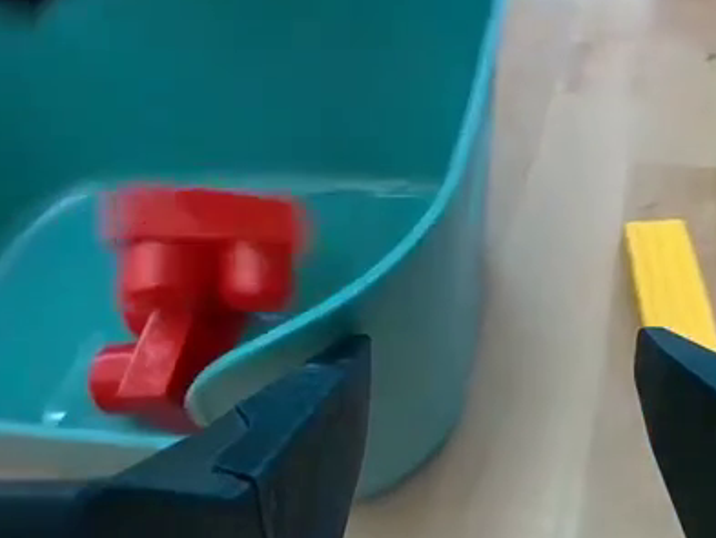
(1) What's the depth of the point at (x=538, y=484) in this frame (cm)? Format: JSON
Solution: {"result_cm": 18.5}
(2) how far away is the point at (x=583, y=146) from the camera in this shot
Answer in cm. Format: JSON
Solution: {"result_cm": 27.8}
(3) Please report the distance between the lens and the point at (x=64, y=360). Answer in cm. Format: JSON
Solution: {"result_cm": 26.8}
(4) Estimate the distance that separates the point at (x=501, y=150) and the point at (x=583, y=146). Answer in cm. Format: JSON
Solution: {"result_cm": 4.0}
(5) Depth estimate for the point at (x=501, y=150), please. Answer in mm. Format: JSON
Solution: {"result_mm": 290}
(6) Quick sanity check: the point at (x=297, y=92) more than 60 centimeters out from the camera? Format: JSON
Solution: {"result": false}
